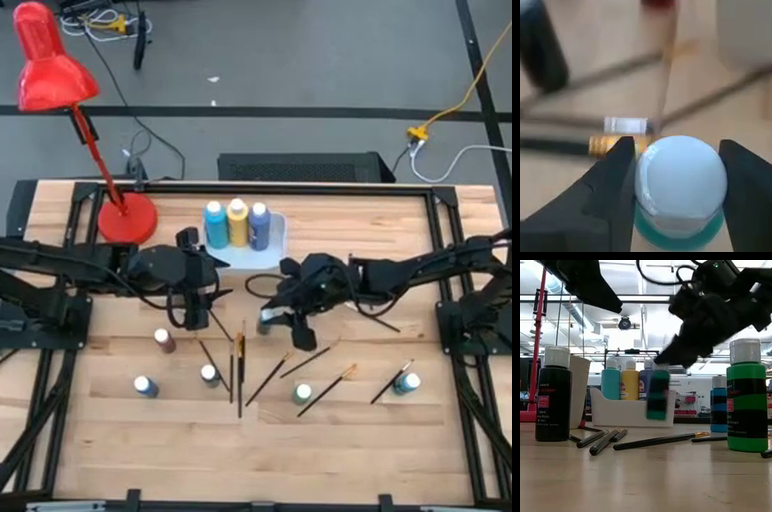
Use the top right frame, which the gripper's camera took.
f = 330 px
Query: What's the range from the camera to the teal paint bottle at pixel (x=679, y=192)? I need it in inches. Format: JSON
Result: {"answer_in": 3.6}
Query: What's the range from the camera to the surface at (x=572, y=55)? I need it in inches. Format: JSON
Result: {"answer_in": 11.1}
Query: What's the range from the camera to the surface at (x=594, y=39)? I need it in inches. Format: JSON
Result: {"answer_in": 11.4}
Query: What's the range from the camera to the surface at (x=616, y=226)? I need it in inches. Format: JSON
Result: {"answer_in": 2.7}
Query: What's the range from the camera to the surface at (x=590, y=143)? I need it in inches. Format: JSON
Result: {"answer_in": 9.1}
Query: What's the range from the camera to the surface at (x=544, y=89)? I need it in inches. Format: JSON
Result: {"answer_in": 10.1}
